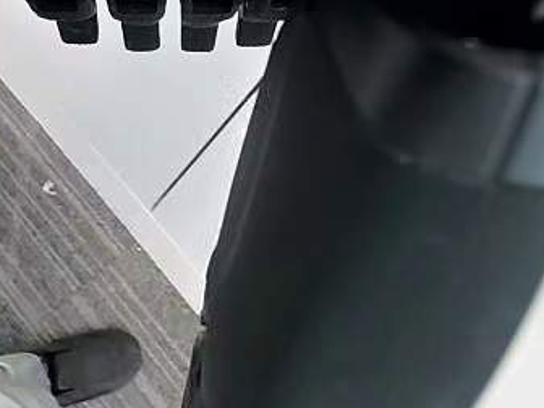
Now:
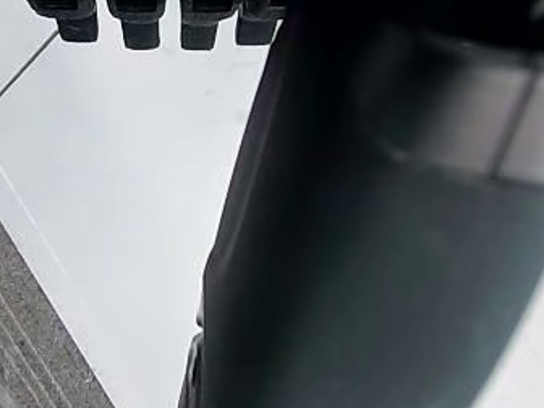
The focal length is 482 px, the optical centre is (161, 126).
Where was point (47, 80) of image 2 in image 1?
[218, 166]
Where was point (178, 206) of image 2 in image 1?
hidden
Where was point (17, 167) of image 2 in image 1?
[198, 251]
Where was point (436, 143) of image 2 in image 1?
on the gripper
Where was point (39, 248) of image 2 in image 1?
hidden
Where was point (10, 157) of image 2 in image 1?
[190, 242]
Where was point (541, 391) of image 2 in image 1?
out of view
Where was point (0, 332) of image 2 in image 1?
out of view
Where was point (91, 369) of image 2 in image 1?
out of view
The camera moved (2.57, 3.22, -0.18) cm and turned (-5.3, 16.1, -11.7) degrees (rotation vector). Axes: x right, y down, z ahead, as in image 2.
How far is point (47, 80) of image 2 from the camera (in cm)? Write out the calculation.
Match in image 1: (218, 166)
Lens distortion: small
Without the rotation = (218, 166) rotated by (5.3, -16.1, 11.7) degrees = (78, 118)
Shift in y = 118 - 80 = 38 px
Pixels from centre = 118 - 126 = -8 px
Depth = (focal length * move down - pixels from centre * move ahead) / shift = (482 * 3.22 - (-8) * (-0.18)) / 38 = (1552.04 - 1.44) / 38 = 1550.6 / 38 = 40.8 cm
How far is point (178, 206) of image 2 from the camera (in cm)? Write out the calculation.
Match in image 1: hidden, so can't triangulate
Depth ≈ 36.0 cm
